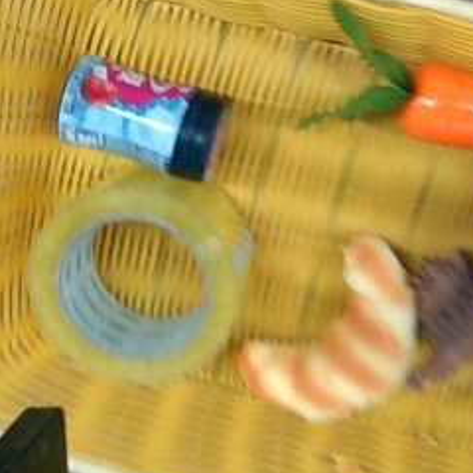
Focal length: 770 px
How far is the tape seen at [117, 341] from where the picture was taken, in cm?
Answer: 42cm.
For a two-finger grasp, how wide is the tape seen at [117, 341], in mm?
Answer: 110mm.
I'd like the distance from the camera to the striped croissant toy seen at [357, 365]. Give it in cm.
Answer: 42cm.
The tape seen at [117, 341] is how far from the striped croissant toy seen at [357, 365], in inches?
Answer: 5in.
